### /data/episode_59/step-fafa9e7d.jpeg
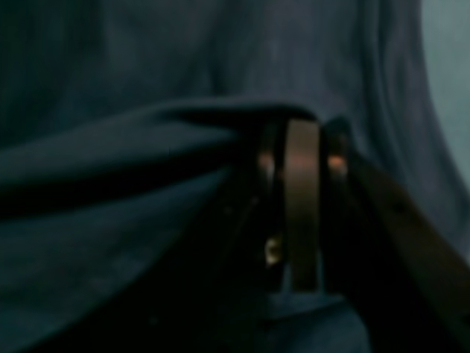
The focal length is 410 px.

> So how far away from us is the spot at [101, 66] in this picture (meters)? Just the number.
0.160
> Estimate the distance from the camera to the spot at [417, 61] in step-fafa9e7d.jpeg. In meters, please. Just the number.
0.151
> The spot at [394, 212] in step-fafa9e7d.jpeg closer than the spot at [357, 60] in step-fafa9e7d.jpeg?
yes
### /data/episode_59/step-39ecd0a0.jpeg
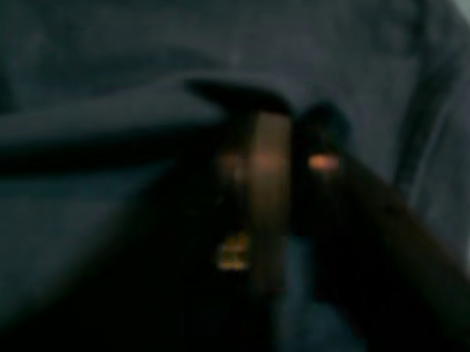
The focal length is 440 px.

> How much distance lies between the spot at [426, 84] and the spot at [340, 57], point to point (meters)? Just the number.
0.030
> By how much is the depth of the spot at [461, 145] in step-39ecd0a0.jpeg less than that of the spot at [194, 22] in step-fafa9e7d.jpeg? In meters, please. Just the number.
0.025
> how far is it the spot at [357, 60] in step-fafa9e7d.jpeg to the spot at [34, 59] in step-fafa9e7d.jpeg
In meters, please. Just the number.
0.118
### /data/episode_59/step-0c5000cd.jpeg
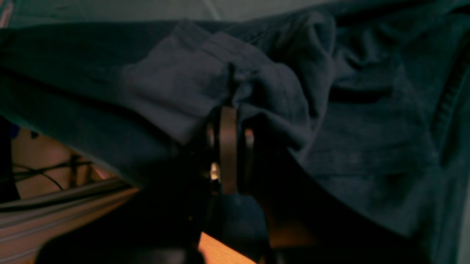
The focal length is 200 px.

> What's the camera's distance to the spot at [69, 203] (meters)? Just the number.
0.287
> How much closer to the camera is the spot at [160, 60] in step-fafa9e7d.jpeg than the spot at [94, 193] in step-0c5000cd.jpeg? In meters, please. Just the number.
0.153
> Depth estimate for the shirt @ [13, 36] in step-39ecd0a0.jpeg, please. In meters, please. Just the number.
0.160
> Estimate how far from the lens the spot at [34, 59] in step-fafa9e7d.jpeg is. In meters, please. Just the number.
0.164
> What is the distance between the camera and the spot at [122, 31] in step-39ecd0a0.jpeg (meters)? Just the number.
0.156
